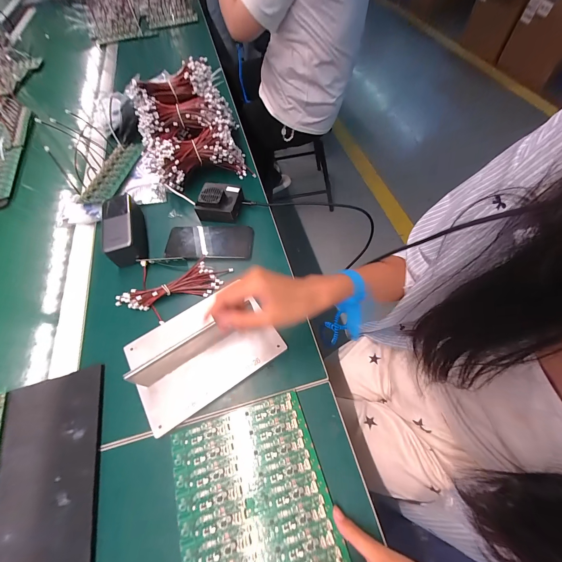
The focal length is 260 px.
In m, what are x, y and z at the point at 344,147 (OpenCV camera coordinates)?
(0.377, -0.788, 1.550)

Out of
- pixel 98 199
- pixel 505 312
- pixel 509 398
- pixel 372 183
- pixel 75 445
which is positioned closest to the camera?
pixel 505 312

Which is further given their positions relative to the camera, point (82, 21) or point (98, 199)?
point (82, 21)

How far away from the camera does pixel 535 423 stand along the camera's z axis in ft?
0.761

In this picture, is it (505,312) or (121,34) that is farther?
(121,34)

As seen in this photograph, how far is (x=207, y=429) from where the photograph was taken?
0.334 m

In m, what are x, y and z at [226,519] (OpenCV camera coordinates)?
(-0.059, 0.261, 0.288)

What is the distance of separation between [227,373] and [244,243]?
0.223 metres

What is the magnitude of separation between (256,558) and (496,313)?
1.092ft

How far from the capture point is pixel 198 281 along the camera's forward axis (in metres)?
0.438

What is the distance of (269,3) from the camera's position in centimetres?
68.1

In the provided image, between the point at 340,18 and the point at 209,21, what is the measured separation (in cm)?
118.0

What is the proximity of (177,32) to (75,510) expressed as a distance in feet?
4.516

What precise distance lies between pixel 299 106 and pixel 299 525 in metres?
1.052

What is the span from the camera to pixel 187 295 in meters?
0.436

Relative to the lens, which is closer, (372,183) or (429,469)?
(429,469)

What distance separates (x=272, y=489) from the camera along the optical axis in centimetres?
29.8

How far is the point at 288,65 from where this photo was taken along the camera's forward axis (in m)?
0.821

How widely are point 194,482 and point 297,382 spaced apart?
0.542 feet

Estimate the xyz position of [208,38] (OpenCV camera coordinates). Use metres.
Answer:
(-0.282, -0.945, 1.023)

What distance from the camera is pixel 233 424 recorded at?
1.100ft

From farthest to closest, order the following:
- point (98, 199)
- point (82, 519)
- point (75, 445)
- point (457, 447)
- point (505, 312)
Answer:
point (98, 199) → point (457, 447) → point (75, 445) → point (82, 519) → point (505, 312)

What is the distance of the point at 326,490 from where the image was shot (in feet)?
0.967
